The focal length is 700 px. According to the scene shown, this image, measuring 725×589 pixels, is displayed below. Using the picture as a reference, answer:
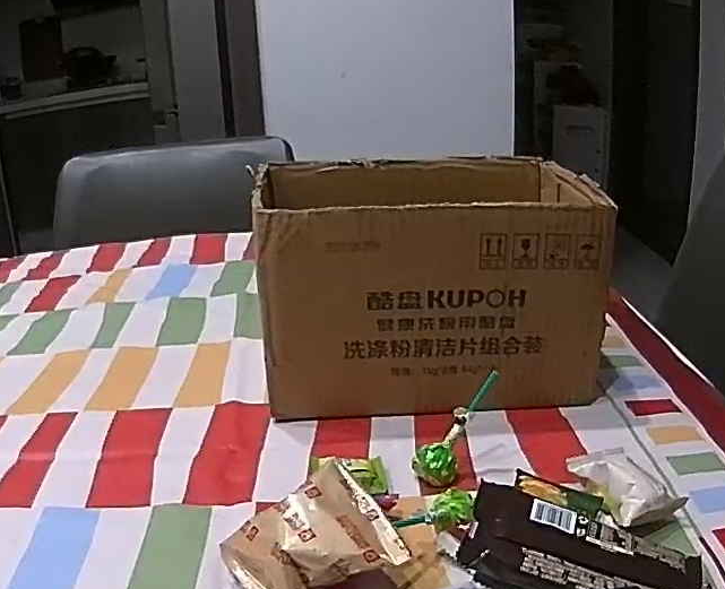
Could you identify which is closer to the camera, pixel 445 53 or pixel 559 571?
pixel 559 571

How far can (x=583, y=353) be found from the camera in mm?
468

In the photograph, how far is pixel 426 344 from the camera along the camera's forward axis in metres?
0.457

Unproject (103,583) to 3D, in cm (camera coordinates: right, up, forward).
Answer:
(-13.6, -15.1, 32.5)

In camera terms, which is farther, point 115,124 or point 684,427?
point 115,124

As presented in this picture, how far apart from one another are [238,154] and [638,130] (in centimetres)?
295.7

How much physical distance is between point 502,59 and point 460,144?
23.7 cm

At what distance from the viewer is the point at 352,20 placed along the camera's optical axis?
5.040 feet

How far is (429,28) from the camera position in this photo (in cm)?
155.6

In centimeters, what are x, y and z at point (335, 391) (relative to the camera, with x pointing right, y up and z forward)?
(-1.8, -6.6, 46.9)

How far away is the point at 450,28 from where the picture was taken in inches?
61.33

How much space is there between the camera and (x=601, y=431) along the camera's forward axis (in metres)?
0.457

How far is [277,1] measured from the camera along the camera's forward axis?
1505 mm

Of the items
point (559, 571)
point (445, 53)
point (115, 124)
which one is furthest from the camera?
point (115, 124)

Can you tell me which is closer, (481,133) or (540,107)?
(481,133)

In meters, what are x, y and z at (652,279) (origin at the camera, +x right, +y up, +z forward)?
(1.270, 0.094, 2.874)

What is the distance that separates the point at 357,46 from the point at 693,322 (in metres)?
0.988

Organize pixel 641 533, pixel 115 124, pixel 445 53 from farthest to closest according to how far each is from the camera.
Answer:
pixel 115 124 > pixel 445 53 > pixel 641 533

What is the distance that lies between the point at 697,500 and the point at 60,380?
19.47 inches

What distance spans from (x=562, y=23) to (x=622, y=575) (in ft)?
13.913

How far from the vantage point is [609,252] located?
1.438ft

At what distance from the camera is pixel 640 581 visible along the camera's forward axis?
0.937 feet

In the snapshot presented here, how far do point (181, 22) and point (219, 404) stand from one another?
4.839 feet
